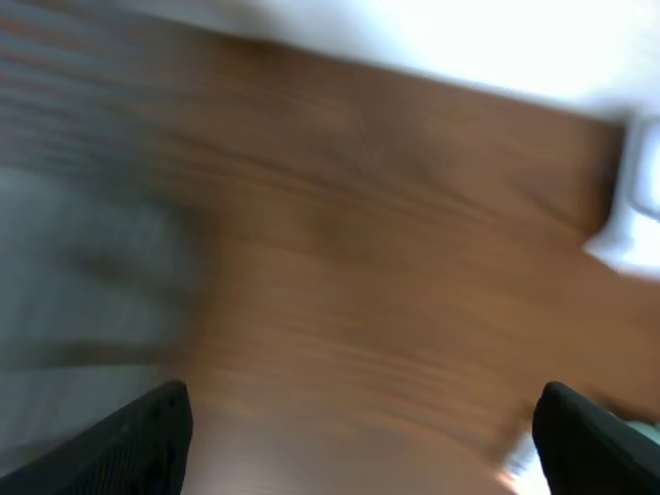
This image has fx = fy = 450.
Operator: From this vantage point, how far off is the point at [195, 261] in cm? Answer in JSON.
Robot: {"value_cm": 38.4}
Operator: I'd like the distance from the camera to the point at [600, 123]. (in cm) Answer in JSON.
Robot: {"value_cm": 44.7}
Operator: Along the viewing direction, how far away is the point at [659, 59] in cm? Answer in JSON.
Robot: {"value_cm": 35.4}
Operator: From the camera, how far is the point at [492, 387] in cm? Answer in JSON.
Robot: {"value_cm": 37.6}
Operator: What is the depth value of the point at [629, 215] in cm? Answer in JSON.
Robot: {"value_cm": 36.2}
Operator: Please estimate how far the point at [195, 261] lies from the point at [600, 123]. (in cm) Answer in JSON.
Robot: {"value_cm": 42.5}
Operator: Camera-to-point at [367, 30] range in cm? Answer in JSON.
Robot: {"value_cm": 38.9}
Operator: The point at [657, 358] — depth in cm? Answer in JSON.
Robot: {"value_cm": 39.2}
